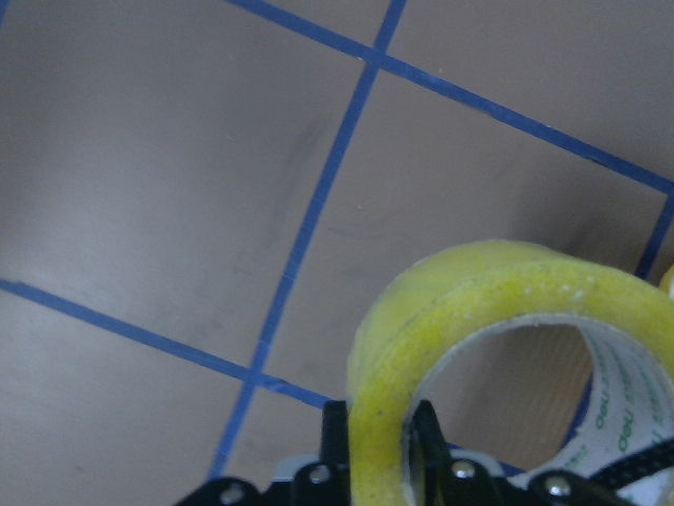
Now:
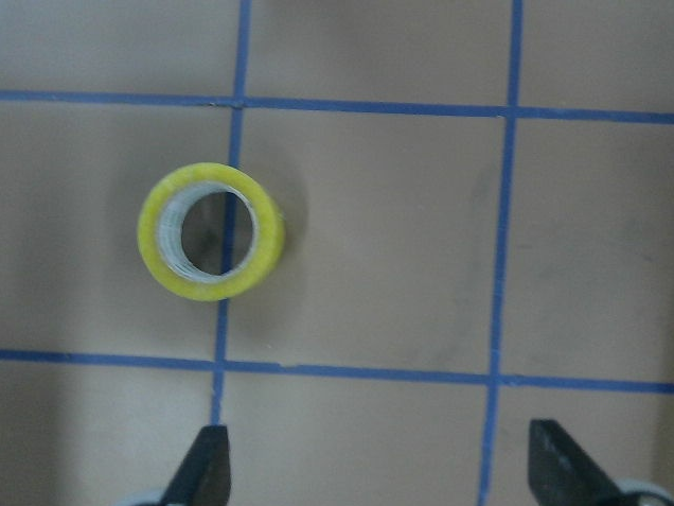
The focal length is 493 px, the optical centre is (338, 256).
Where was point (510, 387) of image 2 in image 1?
[268, 391]
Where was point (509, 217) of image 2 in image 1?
[330, 190]
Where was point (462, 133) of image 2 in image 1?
[307, 65]
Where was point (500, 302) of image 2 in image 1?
[288, 288]
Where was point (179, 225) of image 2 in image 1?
out of view
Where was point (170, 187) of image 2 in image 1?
out of view
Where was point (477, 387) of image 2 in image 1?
[231, 380]
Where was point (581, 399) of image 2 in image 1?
hidden
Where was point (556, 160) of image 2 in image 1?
[410, 139]
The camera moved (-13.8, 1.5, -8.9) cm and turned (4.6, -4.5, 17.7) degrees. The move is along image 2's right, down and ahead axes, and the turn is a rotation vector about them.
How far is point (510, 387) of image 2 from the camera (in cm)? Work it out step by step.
Same point in image 1: (268, 391)
Lens distortion: small
With the camera's turn undone = (268, 391) rotated by (-4.6, 4.5, -17.7) degrees = (357, 443)
Parallax in x = 357 - 510 = -153 px
Pixels from centre = 357 - 338 = 19 px
Depth = (focal length · move right - pixels from centre · move ahead) / parallax = (493 · (-13.8) - 19 · (-8.9)) / (-153) = (-6803.4 - (-169.1)) / (-153) = -6634.3 / (-153) = 43.4 cm
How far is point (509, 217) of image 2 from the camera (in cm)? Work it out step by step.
Same point in image 1: (330, 190)
Lens distortion: small
With the camera's turn undone = (330, 190) rotated by (-4.6, 4.5, -17.7) degrees = (355, 229)
Parallax in x = 355 - 509 = -154 px
Pixels from centre = 355 - 338 = 17 px
Depth = (focal length · move right - pixels from centre · move ahead) / parallax = (493 · (-13.8) - 17 · (-8.9)) / (-154) = (-6803.4 - (-151.3)) / (-154) = -6652.1 / (-154) = 43.2 cm
